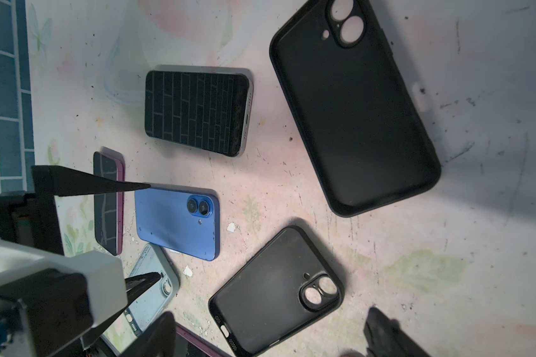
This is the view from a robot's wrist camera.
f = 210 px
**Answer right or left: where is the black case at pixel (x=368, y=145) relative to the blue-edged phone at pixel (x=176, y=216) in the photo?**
right

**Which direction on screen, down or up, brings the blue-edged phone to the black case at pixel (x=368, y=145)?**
up

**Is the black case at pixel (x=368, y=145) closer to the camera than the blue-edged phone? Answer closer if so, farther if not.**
closer

